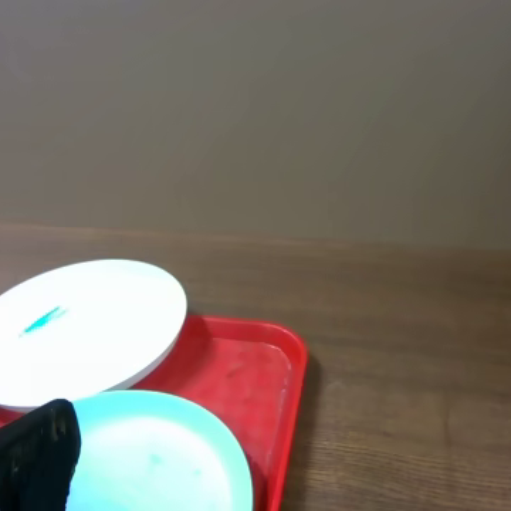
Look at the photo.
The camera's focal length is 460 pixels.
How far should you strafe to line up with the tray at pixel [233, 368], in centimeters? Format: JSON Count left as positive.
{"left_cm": 5.7}
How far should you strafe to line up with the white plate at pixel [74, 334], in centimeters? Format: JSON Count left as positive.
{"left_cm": 20.5}
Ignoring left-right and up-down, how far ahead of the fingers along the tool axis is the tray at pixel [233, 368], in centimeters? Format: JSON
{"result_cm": 24.0}
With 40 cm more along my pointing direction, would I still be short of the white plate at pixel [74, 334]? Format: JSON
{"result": false}
